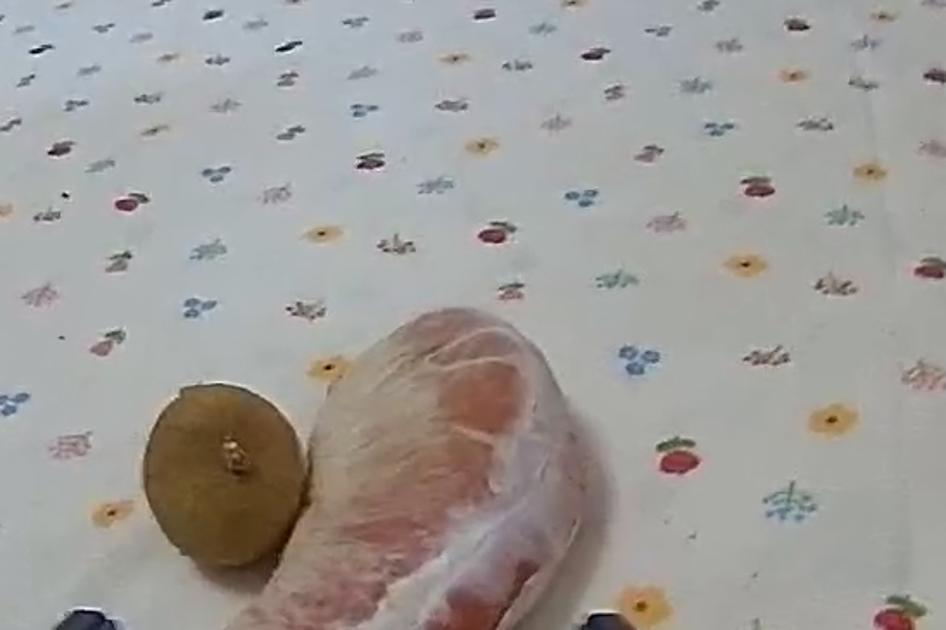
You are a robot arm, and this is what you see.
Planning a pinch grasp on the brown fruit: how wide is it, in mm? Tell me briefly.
Roughly 26 millimetres.
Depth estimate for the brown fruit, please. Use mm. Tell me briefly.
Roughly 191 millimetres.
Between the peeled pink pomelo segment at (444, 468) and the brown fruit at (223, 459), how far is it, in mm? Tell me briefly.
Looks like 33 millimetres.
